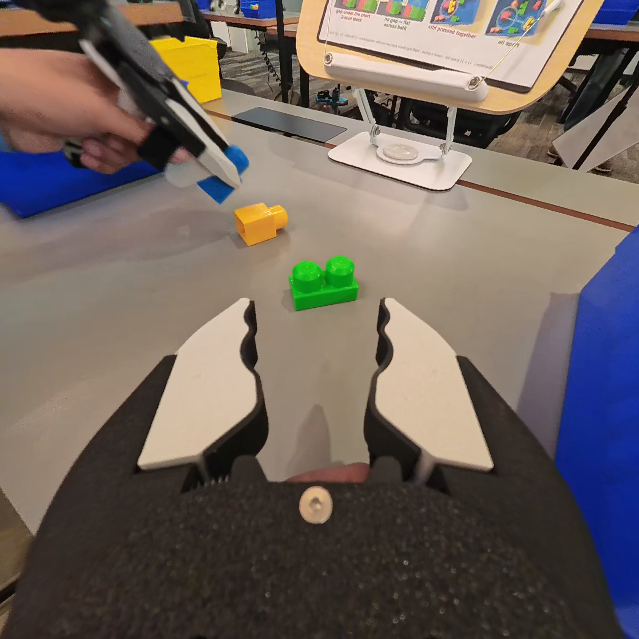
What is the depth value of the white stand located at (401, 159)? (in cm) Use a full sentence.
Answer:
From the look of it, the white stand located at (401, 159) is 46.3 centimetres from the camera.
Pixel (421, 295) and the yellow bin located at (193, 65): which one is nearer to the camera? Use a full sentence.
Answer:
Depth-wise, of pixel (421, 295) and the yellow bin located at (193, 65), the nearer is pixel (421, 295).
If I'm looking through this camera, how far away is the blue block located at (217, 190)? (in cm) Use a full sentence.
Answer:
The estimated depth of the blue block located at (217, 190) from the camera is 29.8 centimetres.
